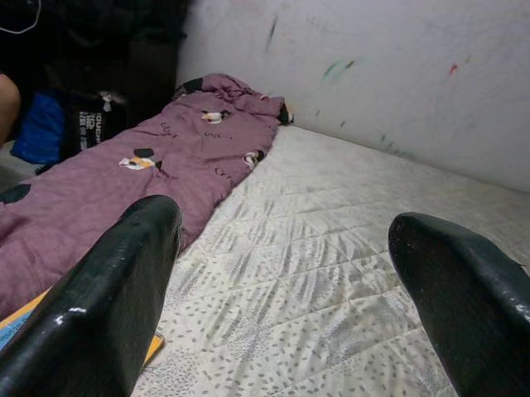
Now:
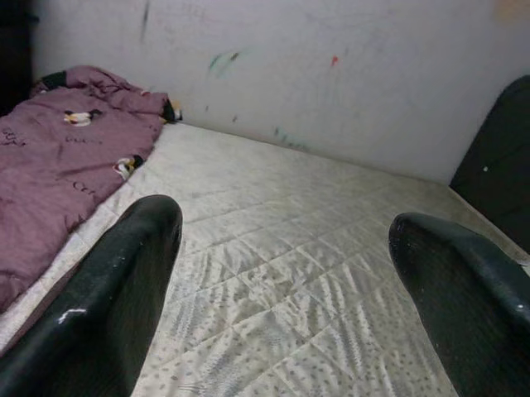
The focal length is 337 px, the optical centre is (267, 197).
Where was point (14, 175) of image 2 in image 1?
[173, 159]
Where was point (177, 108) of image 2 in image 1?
[291, 112]
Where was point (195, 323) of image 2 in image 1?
[317, 293]
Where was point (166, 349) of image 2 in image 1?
[295, 307]
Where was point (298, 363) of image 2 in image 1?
[410, 343]
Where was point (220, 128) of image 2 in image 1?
[328, 132]
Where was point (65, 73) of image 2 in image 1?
[201, 79]
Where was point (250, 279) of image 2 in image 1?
[363, 266]
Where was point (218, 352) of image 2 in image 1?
[338, 319]
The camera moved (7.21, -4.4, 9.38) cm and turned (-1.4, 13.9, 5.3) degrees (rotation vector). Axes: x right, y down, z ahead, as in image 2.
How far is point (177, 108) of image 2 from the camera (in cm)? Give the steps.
Same point in image 1: (291, 112)
Lens distortion: small
Corrected for the turn = (291, 112) rotated by (1.4, -13.9, -5.3) degrees = (200, 104)
Parallax in x = 200 - 177 = 23 px
Pixels from centre = 200 - 267 = -67 px
Depth = (focal length × move right - pixels from centre × move ahead) / parallax = (337 × 7.21 - (-67) × 9.38) / 23 = (2429.77 - (-628.46)) / 23 = 3058.23 / 23 = 133.0 cm
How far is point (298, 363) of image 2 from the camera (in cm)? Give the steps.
Same point in image 1: (410, 343)
Lens distortion: small
Corrected for the turn = (410, 343) rotated by (1.4, -13.9, -5.3) degrees = (331, 314)
Parallax in y = 314 - 363 = -49 px
Pixels from centre = 314 - 197 = 117 px
Depth = (focal length × move down - pixels from centre × move ahead) / parallax = (337 × (-4.4) - 117 × 9.38) / (-49) = (-1482.8 - 1097.46) / (-49) = -2580.26 / (-49) = 52.7 cm
